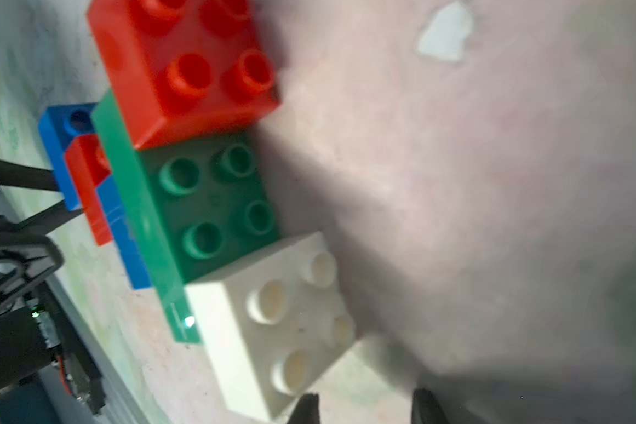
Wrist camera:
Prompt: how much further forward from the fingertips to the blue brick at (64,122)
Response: 7.2 centimetres

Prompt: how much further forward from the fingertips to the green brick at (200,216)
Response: 1.8 centimetres

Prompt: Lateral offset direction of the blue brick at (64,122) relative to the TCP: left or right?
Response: Left

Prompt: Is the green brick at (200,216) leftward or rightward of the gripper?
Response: Left

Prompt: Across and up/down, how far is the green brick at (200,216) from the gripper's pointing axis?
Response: Left: 3.9 centimetres, up: 4.1 centimetres

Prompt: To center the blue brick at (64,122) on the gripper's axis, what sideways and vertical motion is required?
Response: Left: 11.1 centimetres, up: 4.8 centimetres

